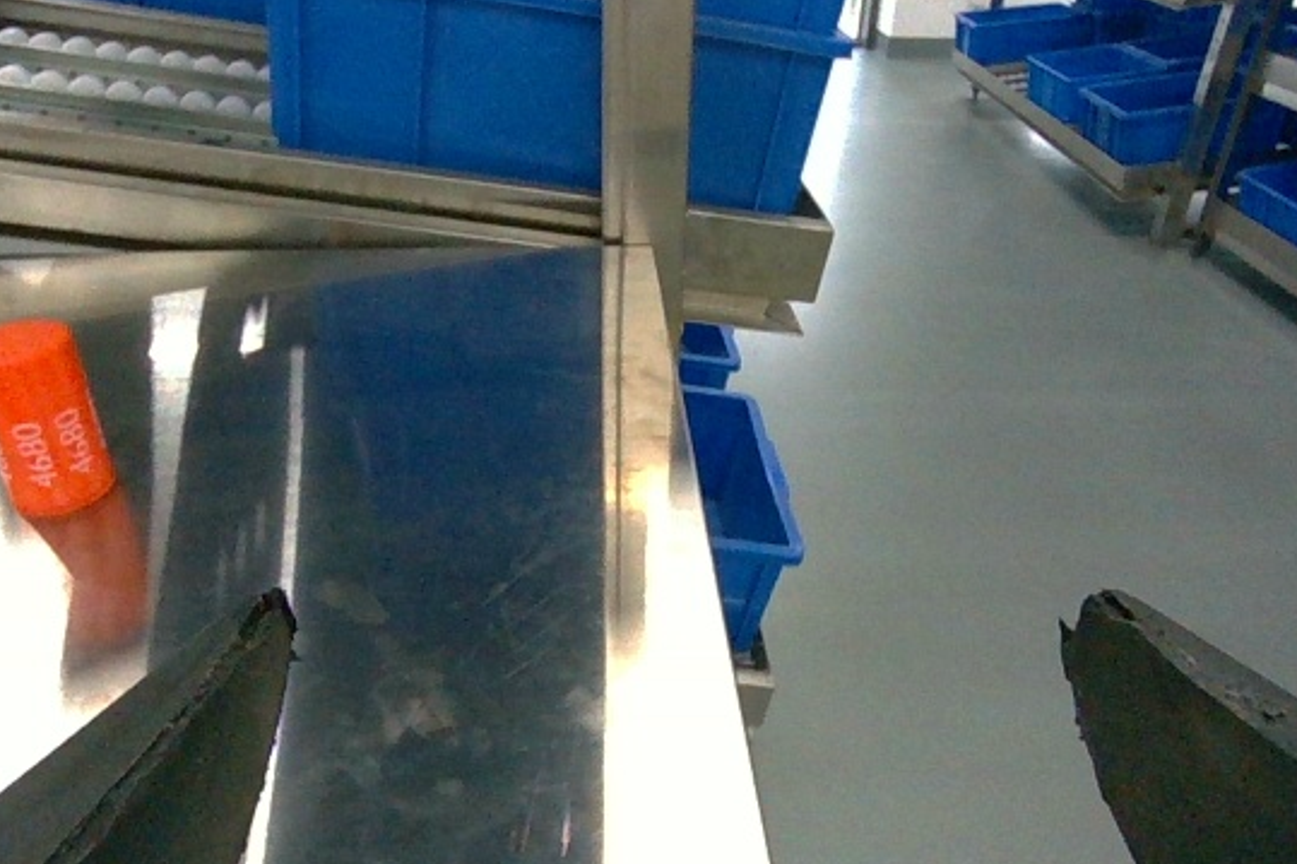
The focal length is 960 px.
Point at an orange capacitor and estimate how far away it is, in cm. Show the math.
Location: (37, 415)
Opposite edges: (7, 324), (71, 515)
Apparent size = sqrt((71 - 7)^2 + (515 - 324)^2) = 201 px
True size ≈ 9.4 cm
Depth = focal length * true size / apparent size = 960 * 9.4 / 201 = 44.9 cm
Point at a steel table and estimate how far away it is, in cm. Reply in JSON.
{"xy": [453, 525], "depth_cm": 44.7}
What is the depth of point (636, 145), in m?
0.711
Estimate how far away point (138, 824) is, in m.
0.075
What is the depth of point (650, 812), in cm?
31.3
